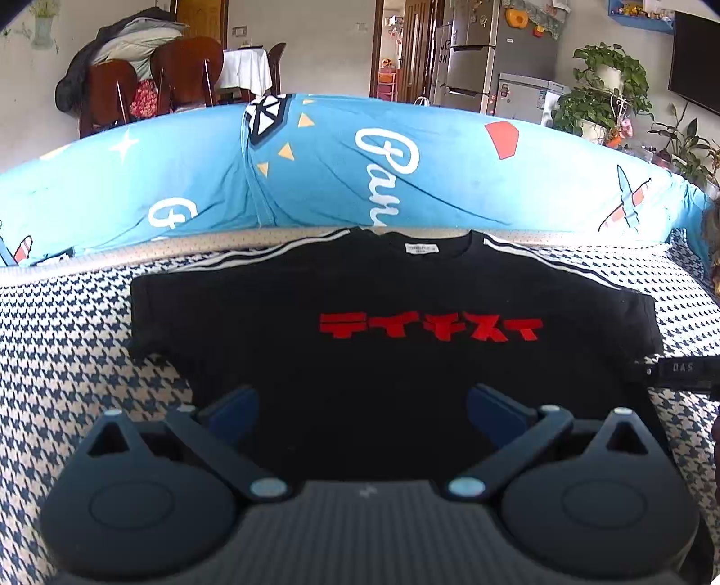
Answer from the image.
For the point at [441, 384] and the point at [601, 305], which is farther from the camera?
the point at [601, 305]

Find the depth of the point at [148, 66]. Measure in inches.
roughly 39.2 inches

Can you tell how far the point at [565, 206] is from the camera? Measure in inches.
roughly 18.1 inches

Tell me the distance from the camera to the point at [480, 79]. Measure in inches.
roughly 69.8 inches

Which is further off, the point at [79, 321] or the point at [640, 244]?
the point at [640, 244]

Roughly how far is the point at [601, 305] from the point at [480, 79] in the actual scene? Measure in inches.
roughly 85.5 inches

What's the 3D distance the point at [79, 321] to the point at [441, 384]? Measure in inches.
roughly 15.4 inches

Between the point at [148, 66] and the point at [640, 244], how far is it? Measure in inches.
roughly 76.1 inches

